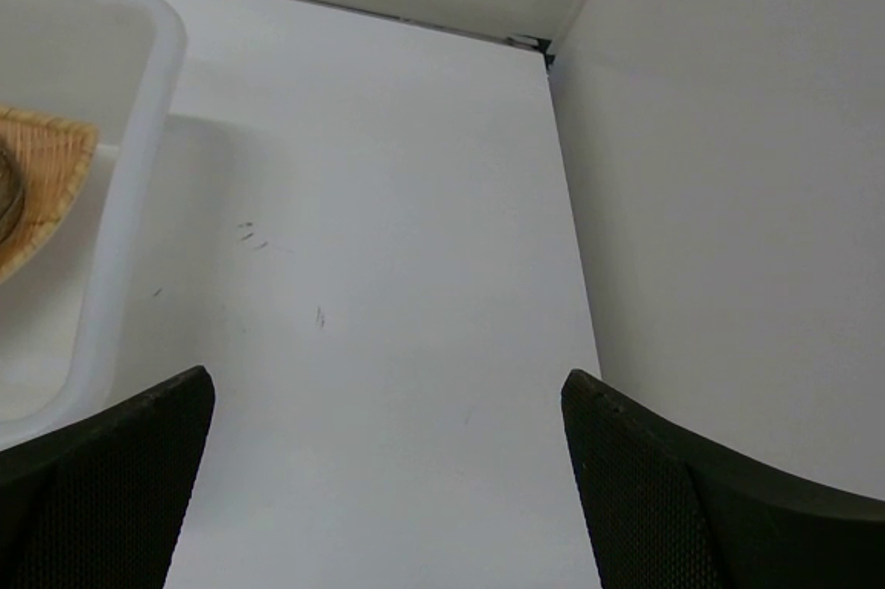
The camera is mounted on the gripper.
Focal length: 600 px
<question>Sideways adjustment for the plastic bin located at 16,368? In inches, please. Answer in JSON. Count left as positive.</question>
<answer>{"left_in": 9.5}</answer>
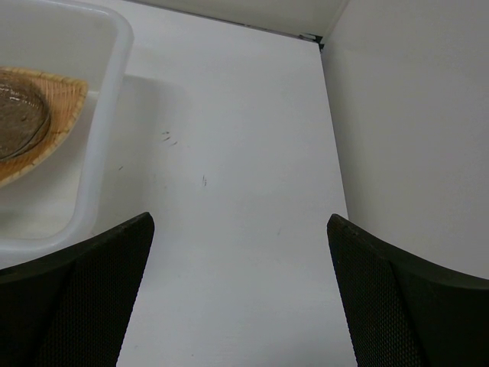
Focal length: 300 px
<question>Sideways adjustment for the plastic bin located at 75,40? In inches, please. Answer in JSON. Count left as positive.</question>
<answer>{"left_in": 9.2}</answer>
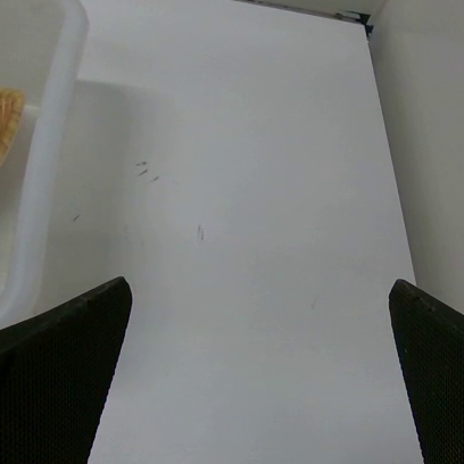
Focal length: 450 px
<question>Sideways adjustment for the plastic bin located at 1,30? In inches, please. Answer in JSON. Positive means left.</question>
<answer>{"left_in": 9.7}</answer>
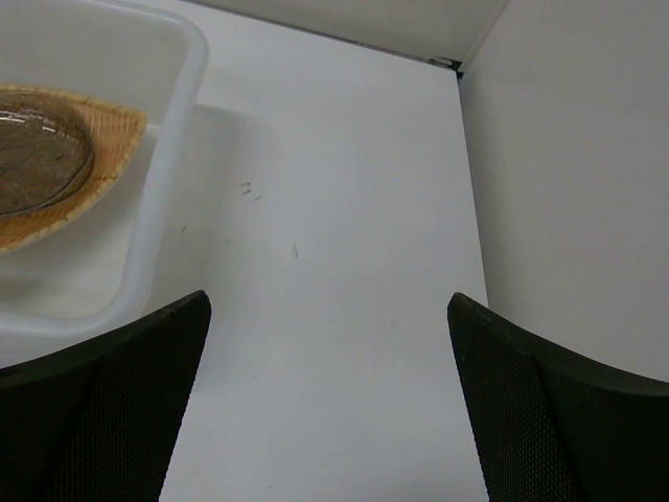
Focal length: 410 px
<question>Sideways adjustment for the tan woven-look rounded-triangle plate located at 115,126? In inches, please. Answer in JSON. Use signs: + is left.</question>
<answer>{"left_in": 8.8}</answer>
